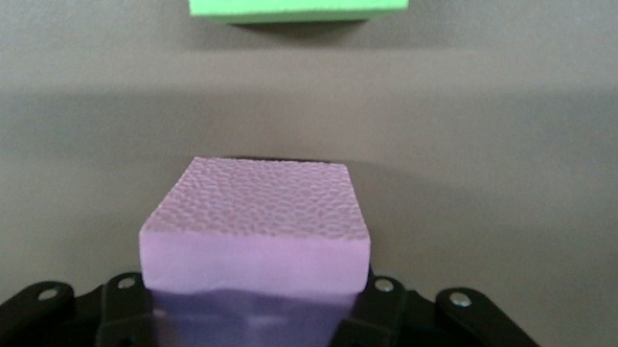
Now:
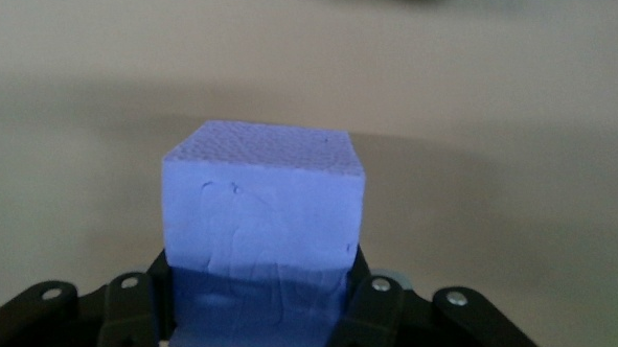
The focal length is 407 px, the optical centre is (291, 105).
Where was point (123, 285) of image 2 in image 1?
on the gripper
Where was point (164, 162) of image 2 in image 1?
moved
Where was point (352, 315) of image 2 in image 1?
on the gripper
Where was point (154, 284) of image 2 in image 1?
on the gripper
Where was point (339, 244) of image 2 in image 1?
moved
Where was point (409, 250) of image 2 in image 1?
out of view
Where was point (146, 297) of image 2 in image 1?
on the gripper
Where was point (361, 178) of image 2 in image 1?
moved
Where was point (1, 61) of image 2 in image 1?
out of view
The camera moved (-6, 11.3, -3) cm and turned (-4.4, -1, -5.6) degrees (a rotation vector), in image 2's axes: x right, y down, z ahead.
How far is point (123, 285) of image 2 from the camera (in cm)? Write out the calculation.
In image 1: it moves with the camera, so can't triangulate
Estimated depth ≈ 11.2 cm
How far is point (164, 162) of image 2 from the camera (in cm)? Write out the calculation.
In image 1: it moved, so can't triangulate
Estimated depth ≈ 11.0 cm
